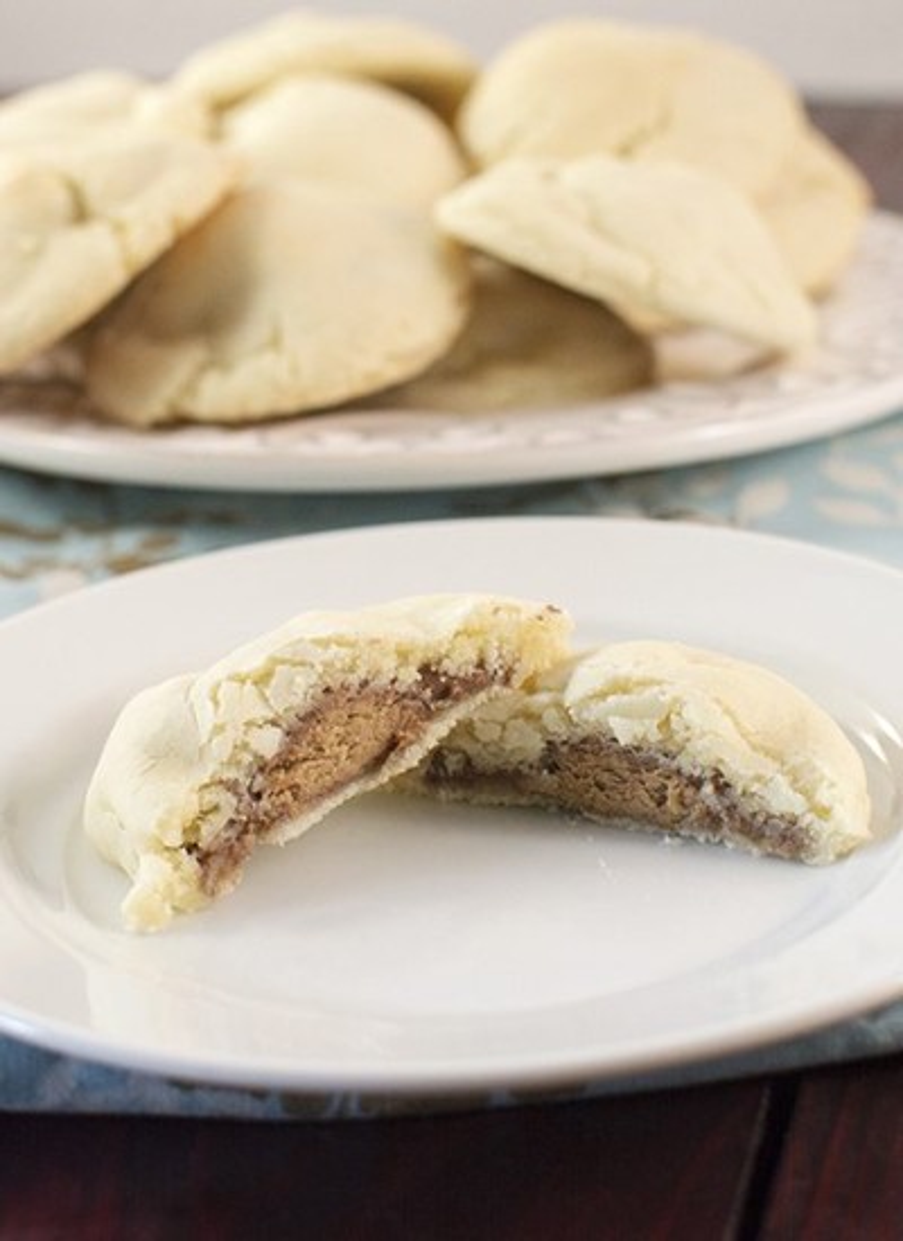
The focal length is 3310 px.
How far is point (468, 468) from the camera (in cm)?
57.3
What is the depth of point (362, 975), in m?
0.407
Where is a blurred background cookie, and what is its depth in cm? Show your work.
Pixel: (281, 310)
Edges: (86, 368), (461, 256)
Size in the image = sqrt((461 - 86)**2 + (368 - 256)**2) = 391 px
Real size ~ 7.2 cm
Depth = focal length * real size / size in the image = 3310 * 7.2 / 391 = 61.0 cm
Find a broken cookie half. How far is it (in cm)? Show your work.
Pixel: (296, 736)
Edges: (98, 845), (545, 605)
Size in the image = sqrt((545 - 98)**2 + (845 - 605)**2) = 507 px
Real size ~ 6.8 cm
Depth = focal length * real size / size in the image = 3310 * 6.8 / 507 = 44.4 cm
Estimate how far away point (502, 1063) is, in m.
0.373
